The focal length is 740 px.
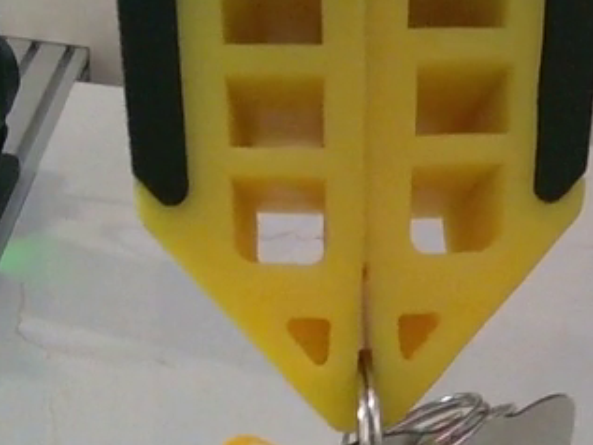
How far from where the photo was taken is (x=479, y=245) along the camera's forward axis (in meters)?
0.088

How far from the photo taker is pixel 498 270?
8.4 cm

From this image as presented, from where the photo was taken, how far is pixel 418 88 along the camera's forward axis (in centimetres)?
8.4

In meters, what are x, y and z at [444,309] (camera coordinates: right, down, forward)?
(0.017, 0.010, 0.085)

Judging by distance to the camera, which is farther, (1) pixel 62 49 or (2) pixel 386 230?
(1) pixel 62 49

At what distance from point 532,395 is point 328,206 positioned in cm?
36.6

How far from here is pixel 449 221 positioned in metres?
0.098

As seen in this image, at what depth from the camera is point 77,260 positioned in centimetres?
44.6

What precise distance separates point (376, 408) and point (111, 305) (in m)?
0.351

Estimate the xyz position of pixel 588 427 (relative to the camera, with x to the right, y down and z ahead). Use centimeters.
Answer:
(16.2, 11.4, 39.4)

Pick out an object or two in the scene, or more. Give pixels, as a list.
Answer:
- thin grey keyring [365, 440]

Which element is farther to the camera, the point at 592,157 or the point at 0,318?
the point at 592,157

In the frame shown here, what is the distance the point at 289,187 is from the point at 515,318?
16.15 inches

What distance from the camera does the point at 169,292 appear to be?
17.08 inches

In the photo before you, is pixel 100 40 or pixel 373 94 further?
pixel 100 40

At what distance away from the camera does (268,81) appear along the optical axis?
81mm

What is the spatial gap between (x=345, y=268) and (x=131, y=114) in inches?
1.12

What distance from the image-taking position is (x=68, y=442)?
1.117 feet
